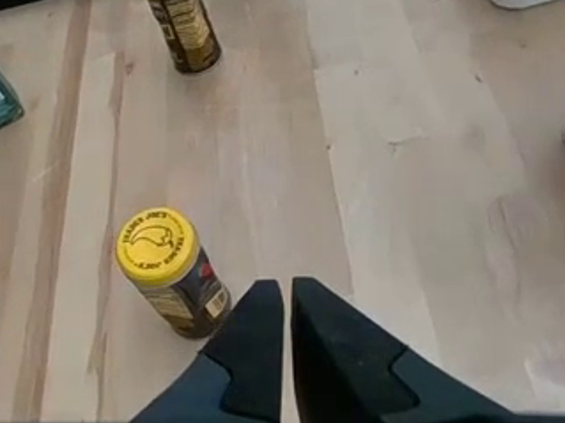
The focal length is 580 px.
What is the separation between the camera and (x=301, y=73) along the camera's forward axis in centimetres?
53.2

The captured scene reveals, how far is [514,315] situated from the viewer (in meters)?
0.389

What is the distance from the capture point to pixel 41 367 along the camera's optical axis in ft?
1.366

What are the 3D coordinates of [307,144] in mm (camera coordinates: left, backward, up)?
(-20, -488, 57)

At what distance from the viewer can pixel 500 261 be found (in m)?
0.411

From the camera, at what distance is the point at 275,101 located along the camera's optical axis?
0.519 m

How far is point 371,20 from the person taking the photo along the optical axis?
55.4 centimetres

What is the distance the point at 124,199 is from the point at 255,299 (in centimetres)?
41.4

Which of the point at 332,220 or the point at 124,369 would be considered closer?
the point at 124,369

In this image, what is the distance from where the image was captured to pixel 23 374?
1.364ft

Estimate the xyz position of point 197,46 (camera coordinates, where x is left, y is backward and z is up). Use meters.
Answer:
(0.080, -0.528, 0.154)

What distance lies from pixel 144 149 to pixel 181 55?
98mm

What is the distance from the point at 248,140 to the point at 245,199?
0.061 meters

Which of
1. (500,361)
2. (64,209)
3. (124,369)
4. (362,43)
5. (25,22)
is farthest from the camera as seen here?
(25,22)

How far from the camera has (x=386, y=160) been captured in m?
0.467

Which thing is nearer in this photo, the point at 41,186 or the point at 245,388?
the point at 245,388

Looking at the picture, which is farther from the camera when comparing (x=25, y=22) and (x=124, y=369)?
(x=25, y=22)

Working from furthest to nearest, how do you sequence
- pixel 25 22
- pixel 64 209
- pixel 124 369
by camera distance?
pixel 25 22 → pixel 64 209 → pixel 124 369

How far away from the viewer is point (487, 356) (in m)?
0.378

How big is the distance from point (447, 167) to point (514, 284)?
10.4 centimetres

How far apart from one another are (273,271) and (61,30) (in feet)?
1.319

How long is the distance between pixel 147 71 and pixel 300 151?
194 millimetres

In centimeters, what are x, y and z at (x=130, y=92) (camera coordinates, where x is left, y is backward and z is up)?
(15.2, -55.5, 11.8)
